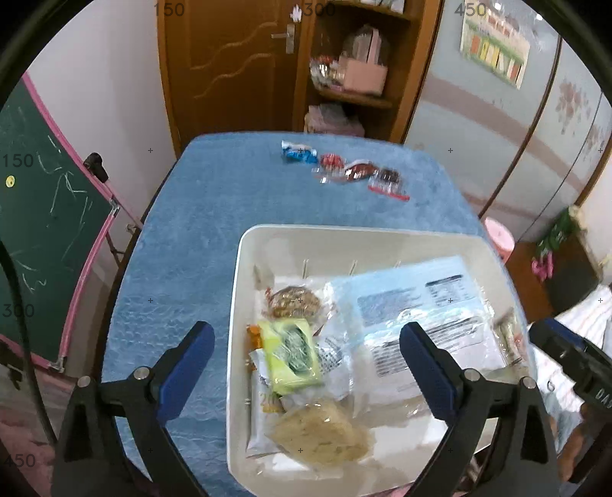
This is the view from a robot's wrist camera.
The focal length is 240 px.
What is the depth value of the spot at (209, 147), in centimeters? 46.5 cm
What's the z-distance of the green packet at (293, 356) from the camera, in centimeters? 17.1 cm
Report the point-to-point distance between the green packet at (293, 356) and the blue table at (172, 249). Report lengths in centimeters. 23.8 cm
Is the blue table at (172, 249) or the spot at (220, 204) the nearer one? The blue table at (172, 249)
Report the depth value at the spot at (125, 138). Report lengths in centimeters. 79.9 cm
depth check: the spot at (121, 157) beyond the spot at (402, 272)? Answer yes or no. Yes
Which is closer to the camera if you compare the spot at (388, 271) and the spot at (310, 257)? The spot at (388, 271)
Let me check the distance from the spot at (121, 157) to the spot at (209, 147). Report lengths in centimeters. 80.3 cm
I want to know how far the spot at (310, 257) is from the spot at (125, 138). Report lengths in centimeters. 120.5 cm
